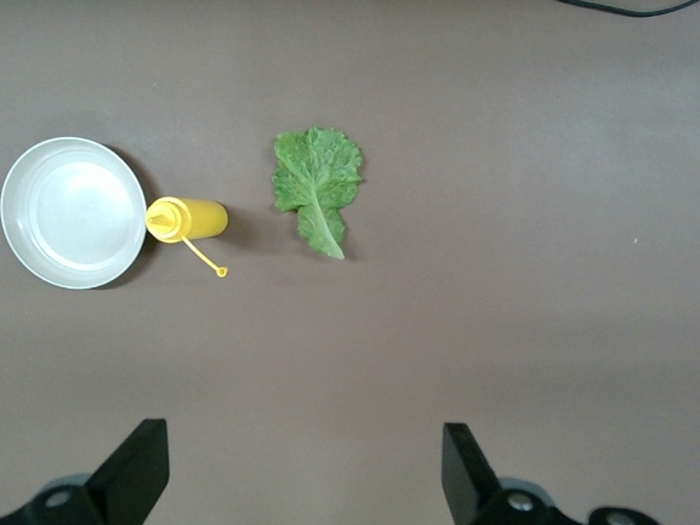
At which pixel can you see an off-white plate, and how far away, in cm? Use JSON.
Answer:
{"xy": [73, 212], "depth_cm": 62.2}

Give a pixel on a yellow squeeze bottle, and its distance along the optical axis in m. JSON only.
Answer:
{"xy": [192, 220], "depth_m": 0.488}

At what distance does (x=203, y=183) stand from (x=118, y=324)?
0.23 metres

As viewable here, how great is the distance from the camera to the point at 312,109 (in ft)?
1.98

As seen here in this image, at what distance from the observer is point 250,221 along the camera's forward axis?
2.040ft

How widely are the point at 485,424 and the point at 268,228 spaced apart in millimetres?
395

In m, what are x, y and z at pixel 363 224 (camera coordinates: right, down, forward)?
(0.017, -0.049, 0.617)

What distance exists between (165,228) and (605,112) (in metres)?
0.54

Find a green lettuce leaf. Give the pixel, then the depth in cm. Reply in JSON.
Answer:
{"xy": [317, 183], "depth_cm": 59.1}

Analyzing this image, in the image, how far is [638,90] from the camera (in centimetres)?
58.5

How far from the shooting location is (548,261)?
0.61 metres

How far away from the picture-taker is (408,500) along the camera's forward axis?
2.151 feet

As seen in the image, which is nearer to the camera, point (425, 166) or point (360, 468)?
point (425, 166)

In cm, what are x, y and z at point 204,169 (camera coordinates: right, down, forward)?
(-19.3, -12.4, 61.6)

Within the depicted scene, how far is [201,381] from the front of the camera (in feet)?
2.13

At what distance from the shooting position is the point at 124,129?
0.61 meters

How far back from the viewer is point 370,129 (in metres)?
0.60

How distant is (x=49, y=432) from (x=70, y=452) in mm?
44

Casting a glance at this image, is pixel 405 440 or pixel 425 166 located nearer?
pixel 425 166

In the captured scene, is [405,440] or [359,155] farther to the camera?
[405,440]
